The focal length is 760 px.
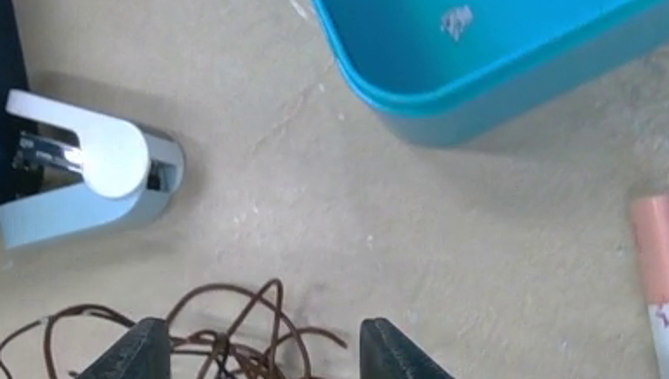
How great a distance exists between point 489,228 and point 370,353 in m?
0.118

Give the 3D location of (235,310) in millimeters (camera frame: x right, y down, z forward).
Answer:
(-34, 41, 255)

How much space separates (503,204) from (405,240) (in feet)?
0.104

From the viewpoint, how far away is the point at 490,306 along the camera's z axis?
9.25 inches

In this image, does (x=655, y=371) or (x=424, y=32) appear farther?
(x=424, y=32)

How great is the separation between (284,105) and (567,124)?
90 millimetres

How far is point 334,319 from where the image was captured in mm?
246

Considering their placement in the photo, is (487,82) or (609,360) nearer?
(487,82)

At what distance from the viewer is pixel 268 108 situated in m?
0.260

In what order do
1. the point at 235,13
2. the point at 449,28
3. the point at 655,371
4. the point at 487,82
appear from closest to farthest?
1. the point at 487,82
2. the point at 655,371
3. the point at 449,28
4. the point at 235,13

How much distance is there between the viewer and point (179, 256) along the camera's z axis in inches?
10.31

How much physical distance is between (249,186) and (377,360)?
0.481 ft

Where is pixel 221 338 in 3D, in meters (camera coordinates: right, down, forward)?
(-0.039, 0.051, 0.254)

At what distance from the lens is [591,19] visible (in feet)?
0.591

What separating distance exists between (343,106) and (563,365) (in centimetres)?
10.6

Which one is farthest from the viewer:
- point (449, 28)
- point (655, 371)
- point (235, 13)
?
point (235, 13)

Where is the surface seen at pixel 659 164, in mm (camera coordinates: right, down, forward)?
(94, -7, 228)

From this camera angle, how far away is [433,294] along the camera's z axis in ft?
0.786

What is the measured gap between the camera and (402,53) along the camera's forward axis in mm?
248

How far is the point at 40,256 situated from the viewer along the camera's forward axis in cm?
27.6

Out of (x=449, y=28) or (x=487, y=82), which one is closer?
(x=487, y=82)

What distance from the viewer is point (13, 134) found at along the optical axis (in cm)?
26.2

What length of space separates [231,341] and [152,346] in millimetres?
135
